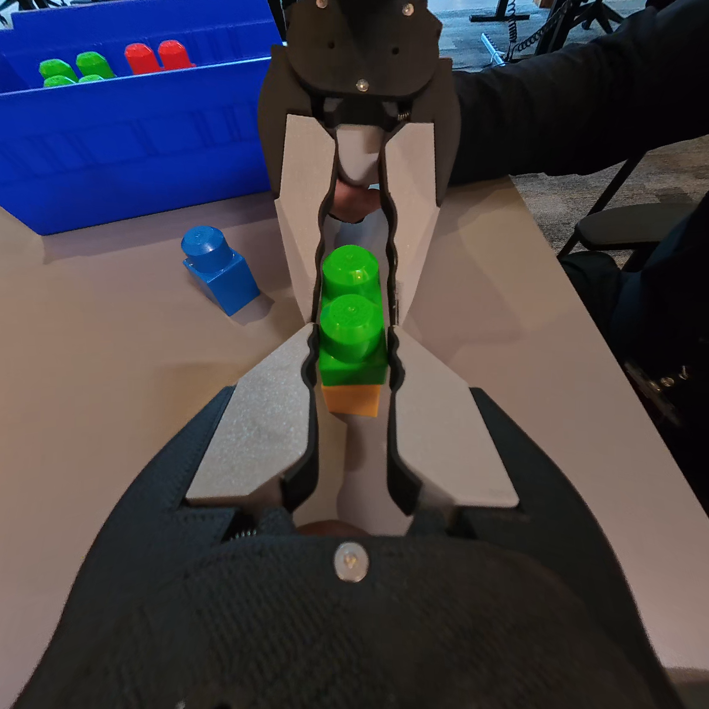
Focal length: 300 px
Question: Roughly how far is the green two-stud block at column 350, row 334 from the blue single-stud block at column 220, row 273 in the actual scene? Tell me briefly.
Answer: Close to 12.9 centimeters.

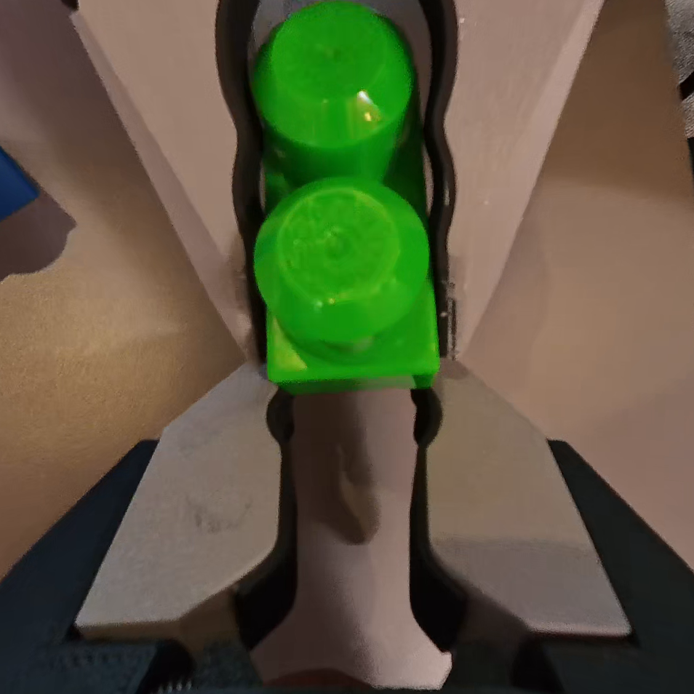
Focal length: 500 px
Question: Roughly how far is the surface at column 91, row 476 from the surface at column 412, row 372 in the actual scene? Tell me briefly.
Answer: Close to 10.9 centimeters.

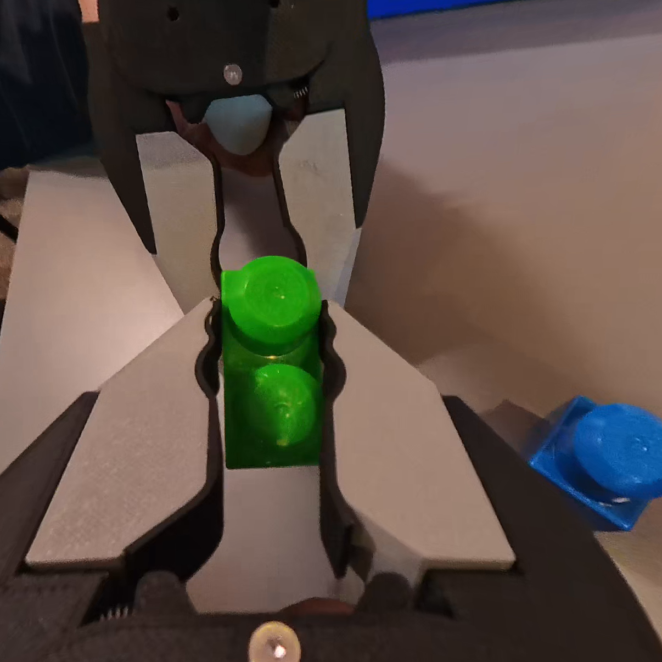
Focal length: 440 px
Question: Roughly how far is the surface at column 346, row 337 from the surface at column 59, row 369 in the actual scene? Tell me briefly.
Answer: Close to 18.8 centimeters.

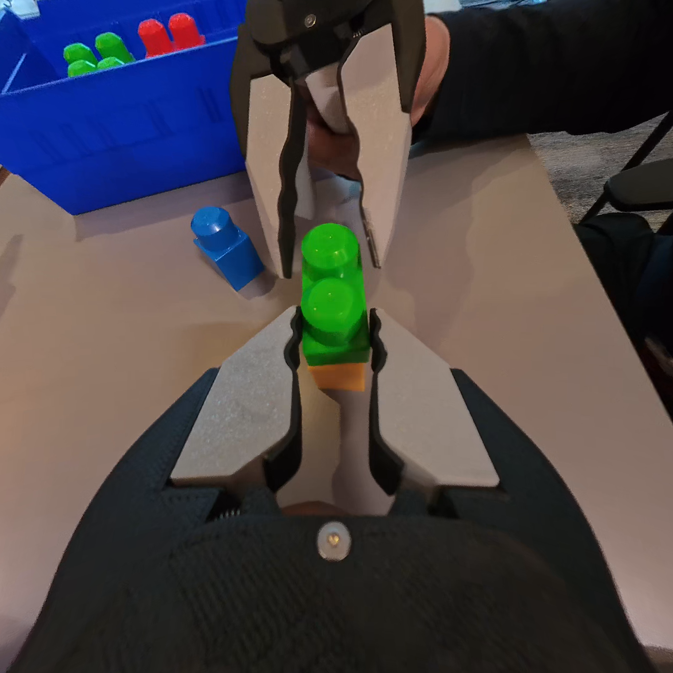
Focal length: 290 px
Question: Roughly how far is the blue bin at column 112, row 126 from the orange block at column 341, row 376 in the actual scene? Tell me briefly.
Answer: Close to 28.2 centimeters.

